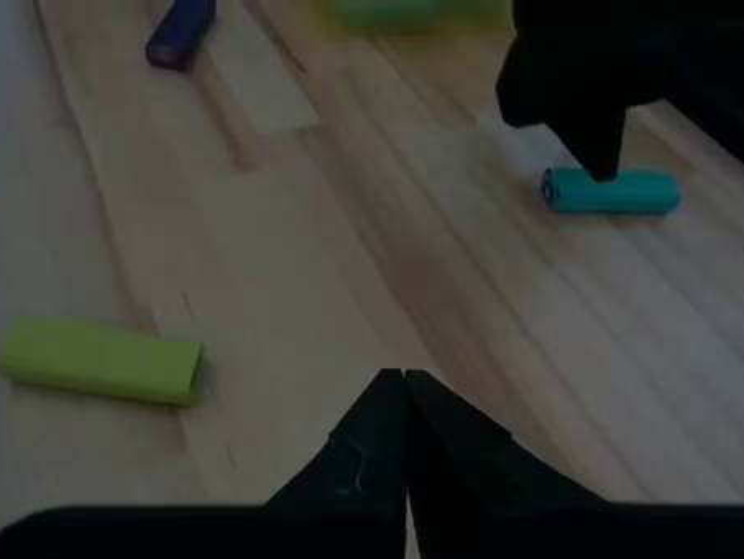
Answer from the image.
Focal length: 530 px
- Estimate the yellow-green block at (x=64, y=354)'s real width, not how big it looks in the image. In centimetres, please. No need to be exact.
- Somewhere near 3 cm.
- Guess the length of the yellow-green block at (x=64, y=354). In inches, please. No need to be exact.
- I'd put the yellow-green block at (x=64, y=354) at 3 in.
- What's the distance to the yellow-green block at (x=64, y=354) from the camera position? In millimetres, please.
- The yellow-green block at (x=64, y=354) sits about 206 mm away.
